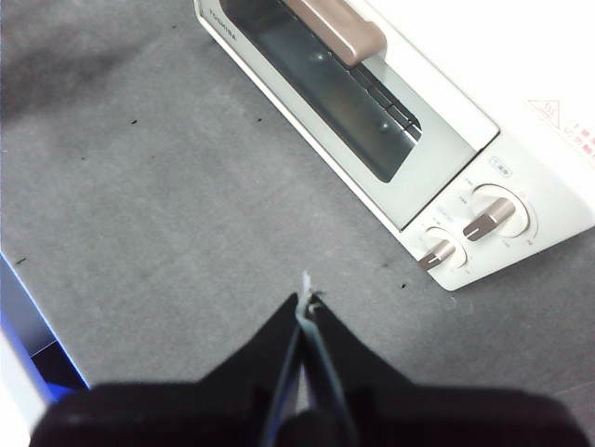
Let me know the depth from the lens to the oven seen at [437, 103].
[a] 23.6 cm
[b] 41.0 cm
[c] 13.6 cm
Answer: a
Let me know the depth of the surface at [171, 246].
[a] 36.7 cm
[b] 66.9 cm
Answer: a
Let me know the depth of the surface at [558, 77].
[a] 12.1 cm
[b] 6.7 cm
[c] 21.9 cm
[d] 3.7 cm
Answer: c
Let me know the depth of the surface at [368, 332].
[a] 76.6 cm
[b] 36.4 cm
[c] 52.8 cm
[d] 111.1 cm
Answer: b
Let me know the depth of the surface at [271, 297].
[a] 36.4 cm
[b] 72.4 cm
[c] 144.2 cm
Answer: a
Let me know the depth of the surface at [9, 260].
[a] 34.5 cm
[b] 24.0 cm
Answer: a
